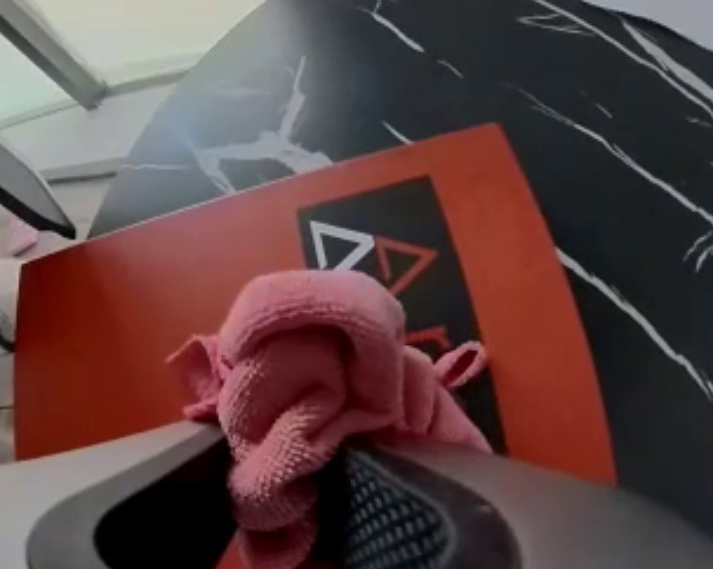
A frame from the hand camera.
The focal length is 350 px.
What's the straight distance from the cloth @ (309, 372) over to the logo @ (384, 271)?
5 cm
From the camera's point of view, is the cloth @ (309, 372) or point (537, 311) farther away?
Point (537, 311)
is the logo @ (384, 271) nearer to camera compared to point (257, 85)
Yes
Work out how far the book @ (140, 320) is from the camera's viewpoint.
13 cm
